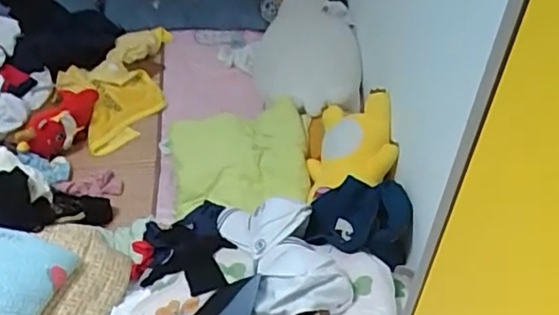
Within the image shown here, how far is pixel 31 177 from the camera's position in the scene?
4.783 feet

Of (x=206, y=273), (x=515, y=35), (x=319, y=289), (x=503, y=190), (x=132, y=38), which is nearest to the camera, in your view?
(x=515, y=35)

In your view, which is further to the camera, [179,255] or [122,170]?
[122,170]

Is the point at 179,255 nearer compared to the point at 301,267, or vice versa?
the point at 301,267

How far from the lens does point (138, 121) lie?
5.990 ft

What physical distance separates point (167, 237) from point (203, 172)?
263 mm

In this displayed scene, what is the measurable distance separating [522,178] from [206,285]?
912 mm

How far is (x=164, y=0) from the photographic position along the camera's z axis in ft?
7.048

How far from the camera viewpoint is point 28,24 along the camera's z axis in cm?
219.5

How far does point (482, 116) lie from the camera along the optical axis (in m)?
0.367

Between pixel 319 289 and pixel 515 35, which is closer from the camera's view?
pixel 515 35

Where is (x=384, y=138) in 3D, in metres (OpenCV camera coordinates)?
(0.278, -0.050, 1.537)

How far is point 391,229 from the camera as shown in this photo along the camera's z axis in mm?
1349

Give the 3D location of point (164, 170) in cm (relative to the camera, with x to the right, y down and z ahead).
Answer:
(-33.6, 3.8, 169.5)

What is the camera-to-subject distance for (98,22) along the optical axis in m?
2.024

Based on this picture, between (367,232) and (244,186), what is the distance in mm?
380

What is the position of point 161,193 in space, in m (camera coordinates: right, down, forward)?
(-0.333, 0.101, 1.636)

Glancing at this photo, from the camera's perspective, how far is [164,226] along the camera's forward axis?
1.550 m

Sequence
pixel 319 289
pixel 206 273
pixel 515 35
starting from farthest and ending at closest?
1. pixel 206 273
2. pixel 319 289
3. pixel 515 35

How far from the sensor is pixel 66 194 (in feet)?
5.169

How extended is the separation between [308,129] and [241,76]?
0.435 metres

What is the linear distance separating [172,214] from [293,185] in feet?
1.118

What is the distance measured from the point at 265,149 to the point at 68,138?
1.908 ft
